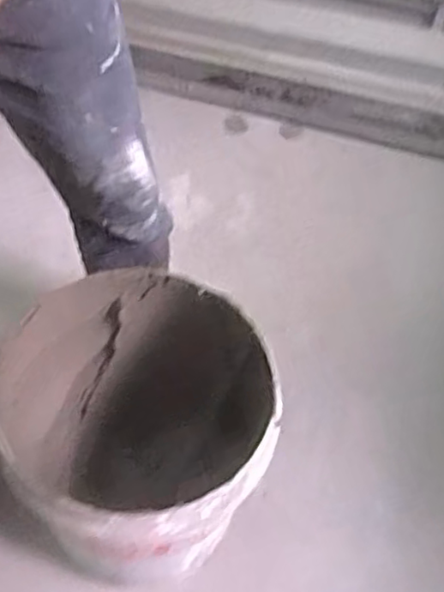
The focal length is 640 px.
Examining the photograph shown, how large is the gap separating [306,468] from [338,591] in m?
0.191

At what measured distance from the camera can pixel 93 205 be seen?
71.8cm

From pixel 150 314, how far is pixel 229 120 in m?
0.760

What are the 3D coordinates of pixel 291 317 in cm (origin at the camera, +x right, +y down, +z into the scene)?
(11.7, 4.6, 119.3)

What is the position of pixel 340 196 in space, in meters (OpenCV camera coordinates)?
(0.223, -0.182, 1.382)

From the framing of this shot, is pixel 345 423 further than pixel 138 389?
Yes

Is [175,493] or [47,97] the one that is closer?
[47,97]

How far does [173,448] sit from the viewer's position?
92.4 centimetres

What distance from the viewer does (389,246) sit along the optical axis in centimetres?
135.4

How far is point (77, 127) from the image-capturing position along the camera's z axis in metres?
0.644

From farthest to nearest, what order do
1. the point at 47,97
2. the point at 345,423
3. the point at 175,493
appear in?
the point at 345,423
the point at 175,493
the point at 47,97

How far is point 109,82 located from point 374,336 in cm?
74.8

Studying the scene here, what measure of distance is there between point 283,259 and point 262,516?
1.680 feet

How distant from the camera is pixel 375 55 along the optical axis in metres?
1.538

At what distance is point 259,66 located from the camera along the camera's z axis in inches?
59.55

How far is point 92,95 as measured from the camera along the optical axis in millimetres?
629

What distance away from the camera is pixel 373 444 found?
1058 millimetres

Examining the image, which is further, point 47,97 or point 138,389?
point 138,389

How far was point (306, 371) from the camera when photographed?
1.123 metres

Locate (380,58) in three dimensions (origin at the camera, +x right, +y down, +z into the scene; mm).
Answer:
(312, -474, 1528)

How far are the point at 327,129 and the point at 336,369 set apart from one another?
529 millimetres

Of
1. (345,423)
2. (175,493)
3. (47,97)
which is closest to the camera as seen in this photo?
(47,97)

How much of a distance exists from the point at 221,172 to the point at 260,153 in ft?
0.294
